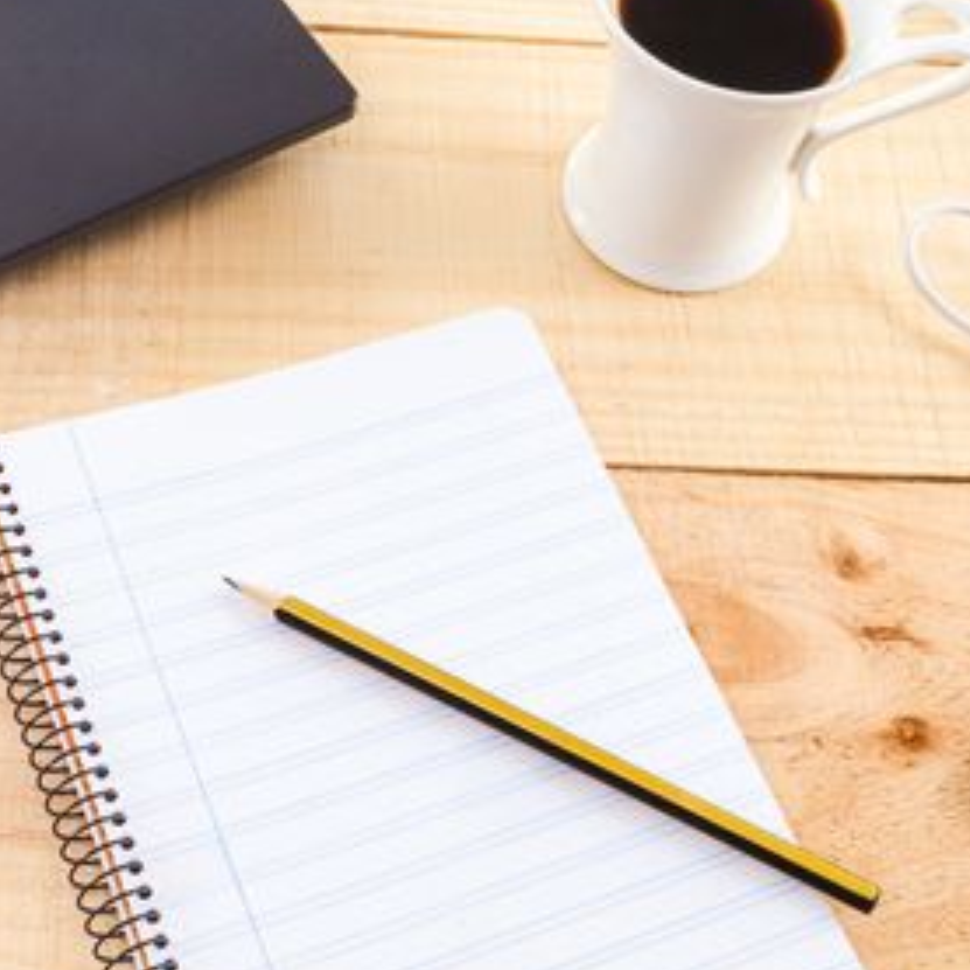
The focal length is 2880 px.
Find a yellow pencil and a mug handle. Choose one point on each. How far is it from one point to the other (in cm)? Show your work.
Yellow pencil: at (569, 747), depth ≈ 68.4 cm
Mug handle: at (901, 54), depth ≈ 71.1 cm
Gap in the image plane ≈ 18.8 cm
Depth gap = 71.1 − 68.4 = 2.7 cm
Straight-line distance = √(gap in the image plane² + depth gap²) = √(18.8² + 2.7²) = 19.0 cm
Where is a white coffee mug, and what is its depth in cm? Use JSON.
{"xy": [730, 141], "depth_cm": 72.8}
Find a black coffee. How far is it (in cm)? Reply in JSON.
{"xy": [733, 15], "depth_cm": 74.1}
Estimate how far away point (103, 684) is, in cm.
68.7
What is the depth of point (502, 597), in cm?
71.1
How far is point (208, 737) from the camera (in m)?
0.682
